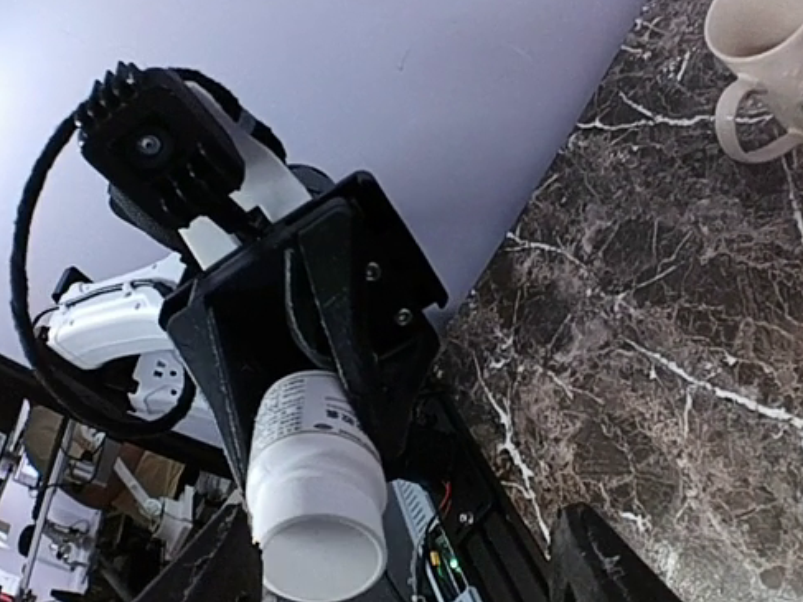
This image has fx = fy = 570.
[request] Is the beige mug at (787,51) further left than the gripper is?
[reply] No
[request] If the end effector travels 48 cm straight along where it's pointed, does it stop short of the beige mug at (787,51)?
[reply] No
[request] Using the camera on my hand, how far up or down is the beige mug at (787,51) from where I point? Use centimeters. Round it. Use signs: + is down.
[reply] -8
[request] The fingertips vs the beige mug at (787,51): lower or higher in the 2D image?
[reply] Lower
